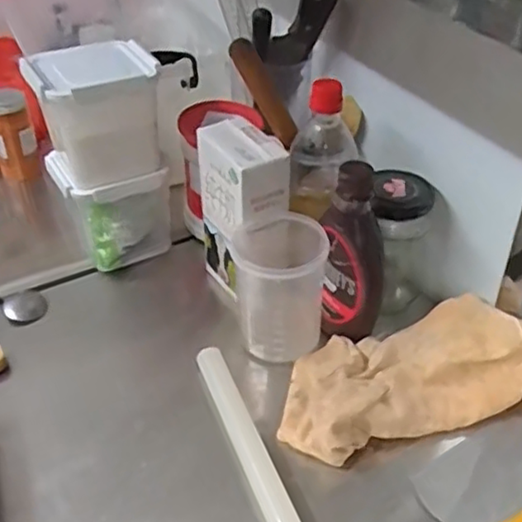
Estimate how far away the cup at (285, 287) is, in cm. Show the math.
Edges: (273, 212), (295, 360)
Physical span ≈ 16.1 cm
Apparent span = sqrt((295 - 273)^2 + (360 - 212)^2) = 150 px
Focal length ≈ 660 px
Distance from the camera = focal length * physical span / apparent span = 660 * 16.1 / 150 = 70.8 cm
